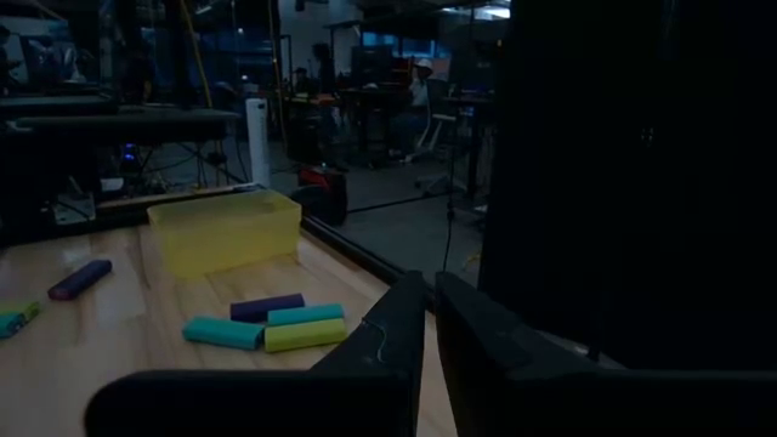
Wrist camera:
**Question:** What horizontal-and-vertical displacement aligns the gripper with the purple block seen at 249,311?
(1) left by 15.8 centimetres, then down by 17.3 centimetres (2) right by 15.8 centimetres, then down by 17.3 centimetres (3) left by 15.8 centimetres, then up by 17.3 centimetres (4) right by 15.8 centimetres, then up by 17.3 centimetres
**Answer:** (1) left by 15.8 centimetres, then down by 17.3 centimetres

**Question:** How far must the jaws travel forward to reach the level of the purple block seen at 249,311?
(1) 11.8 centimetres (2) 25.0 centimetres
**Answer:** (2) 25.0 centimetres

